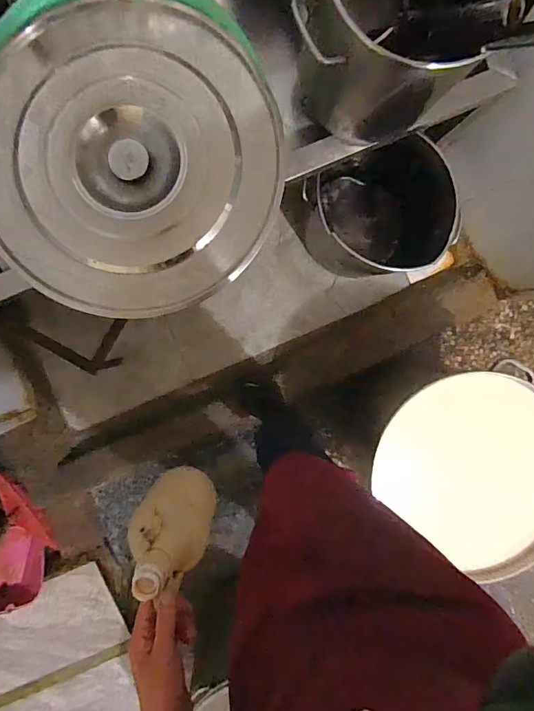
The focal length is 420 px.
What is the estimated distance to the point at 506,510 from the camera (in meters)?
1.062

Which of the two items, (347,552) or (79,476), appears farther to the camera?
(79,476)

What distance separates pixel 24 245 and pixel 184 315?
0.686 metres

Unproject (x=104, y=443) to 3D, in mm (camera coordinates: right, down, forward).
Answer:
(-548, 296, 1405)

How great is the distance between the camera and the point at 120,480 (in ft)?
4.717

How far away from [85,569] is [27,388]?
0.634 m

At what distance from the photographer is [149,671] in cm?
44.6

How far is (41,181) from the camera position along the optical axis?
65.1 centimetres

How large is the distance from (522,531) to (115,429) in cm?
119.6

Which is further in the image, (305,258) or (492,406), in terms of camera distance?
(305,258)

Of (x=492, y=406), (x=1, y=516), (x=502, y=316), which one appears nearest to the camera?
(x=492, y=406)

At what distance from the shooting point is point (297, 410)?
4.848 feet

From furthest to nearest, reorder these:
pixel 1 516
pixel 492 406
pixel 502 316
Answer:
pixel 502 316 > pixel 1 516 > pixel 492 406

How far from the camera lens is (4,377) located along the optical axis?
1.132 meters

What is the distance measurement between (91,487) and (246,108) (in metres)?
1.255

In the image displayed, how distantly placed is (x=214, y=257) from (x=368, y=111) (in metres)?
0.409

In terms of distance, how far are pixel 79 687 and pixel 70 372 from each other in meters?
1.156

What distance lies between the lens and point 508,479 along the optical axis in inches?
41.28

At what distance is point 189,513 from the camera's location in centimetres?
58.1

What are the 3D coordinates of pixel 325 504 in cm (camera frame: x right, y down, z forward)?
(9.5, 24.4, 70.7)

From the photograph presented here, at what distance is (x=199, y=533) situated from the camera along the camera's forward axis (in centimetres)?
59.7

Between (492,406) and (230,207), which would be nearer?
(230,207)

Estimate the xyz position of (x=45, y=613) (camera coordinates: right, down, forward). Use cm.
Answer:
(-70.4, 81.2, 132.9)
